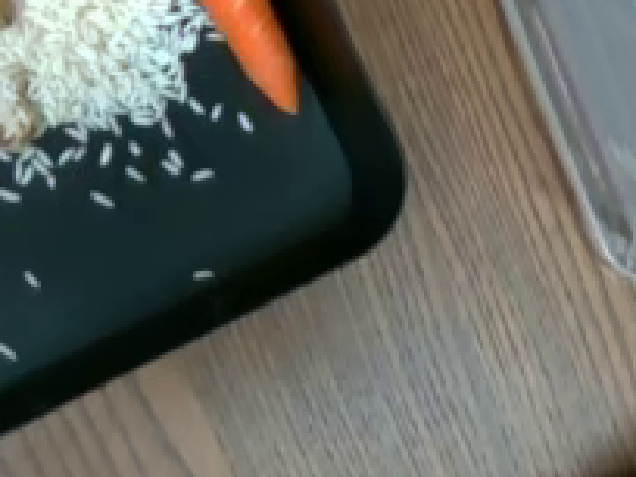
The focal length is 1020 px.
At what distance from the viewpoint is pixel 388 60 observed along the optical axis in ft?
1.107

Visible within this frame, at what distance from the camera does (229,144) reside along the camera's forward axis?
33.0cm

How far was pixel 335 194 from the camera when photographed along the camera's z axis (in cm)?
33.5

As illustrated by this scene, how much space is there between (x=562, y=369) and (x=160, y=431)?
0.448ft

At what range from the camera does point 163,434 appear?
0.332 meters

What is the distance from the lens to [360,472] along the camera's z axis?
1.111ft

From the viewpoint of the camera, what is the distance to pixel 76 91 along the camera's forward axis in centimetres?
32.2

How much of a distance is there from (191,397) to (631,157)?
17.0cm

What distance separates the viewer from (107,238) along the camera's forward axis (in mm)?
327

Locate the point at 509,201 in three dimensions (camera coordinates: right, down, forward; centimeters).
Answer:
(6.5, -1.3, 34.2)

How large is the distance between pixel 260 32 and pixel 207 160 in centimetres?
4.3

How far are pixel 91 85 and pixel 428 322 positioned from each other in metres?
0.128

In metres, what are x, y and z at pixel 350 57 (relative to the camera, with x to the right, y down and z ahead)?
(0.012, -0.057, 0.333)

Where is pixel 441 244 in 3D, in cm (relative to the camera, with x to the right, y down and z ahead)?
(4.2, 0.2, 34.0)

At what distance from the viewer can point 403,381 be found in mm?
340

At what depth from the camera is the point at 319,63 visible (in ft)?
1.094

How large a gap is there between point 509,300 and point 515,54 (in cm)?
8.3

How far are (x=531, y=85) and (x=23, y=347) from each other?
18.3 cm
